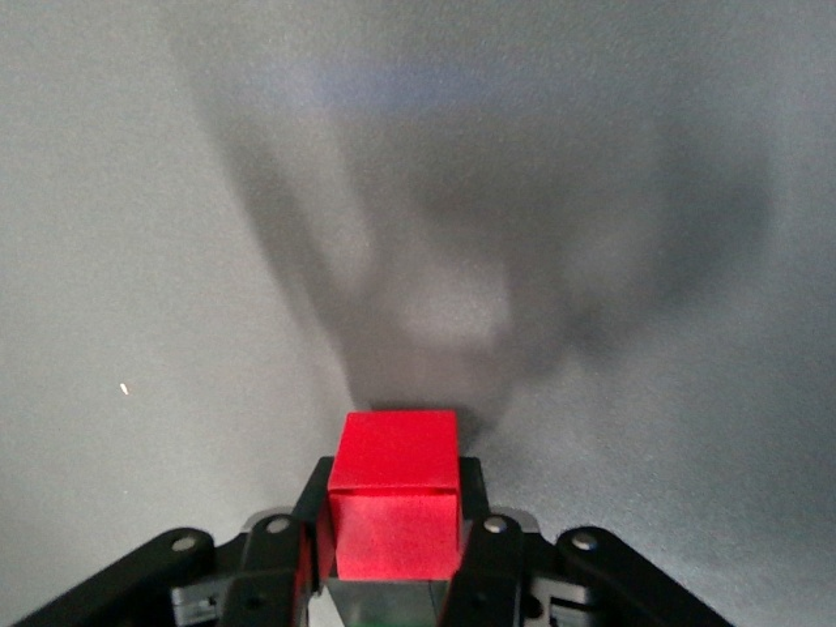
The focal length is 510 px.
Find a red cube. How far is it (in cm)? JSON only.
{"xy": [393, 483], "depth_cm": 13.2}
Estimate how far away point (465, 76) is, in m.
0.114
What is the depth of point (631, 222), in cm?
12.7
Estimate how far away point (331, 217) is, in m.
0.135
